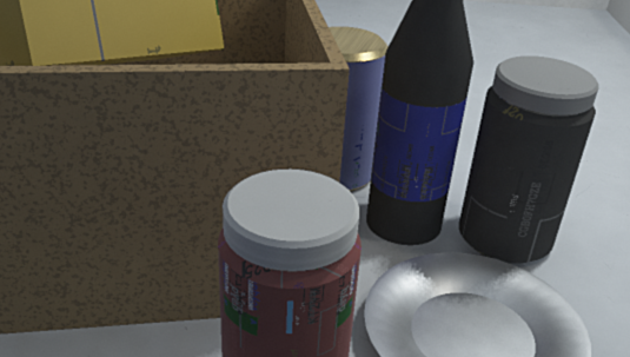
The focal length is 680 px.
range to the bottle located at 423,96: 0.447 meters.
camera depth of the spot at pixel 325,264: 0.266 meters.
the jar located at 526,157 distance from viewpoint: 0.447 meters.
point-to-point distance the jar located at 526,157–the bottle located at 423,96: 0.079 meters.
the box located at 87,4 to the spot at pixel 262,34 dist: 0.178 meters.
